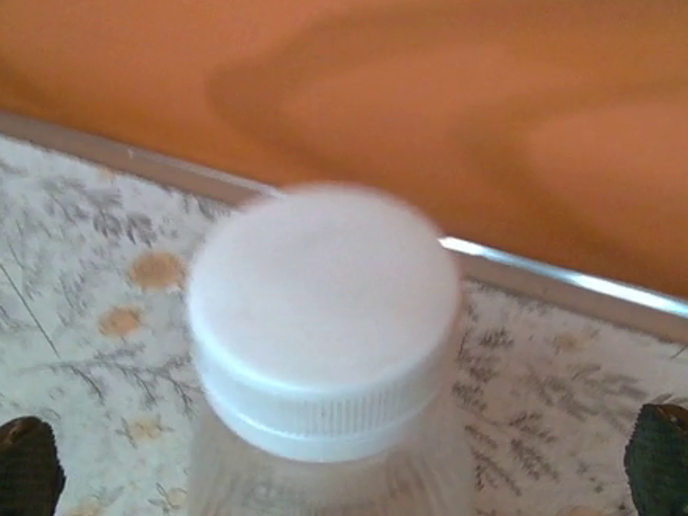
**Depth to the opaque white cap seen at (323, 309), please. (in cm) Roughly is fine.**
around 8 centimetres

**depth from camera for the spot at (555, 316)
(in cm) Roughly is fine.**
around 34 centimetres

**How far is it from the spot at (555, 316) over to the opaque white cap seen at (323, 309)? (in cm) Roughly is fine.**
around 28 centimetres

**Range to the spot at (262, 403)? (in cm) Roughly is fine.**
around 7 centimetres

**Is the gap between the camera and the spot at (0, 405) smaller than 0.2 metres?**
no

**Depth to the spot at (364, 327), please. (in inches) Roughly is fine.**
around 3 inches

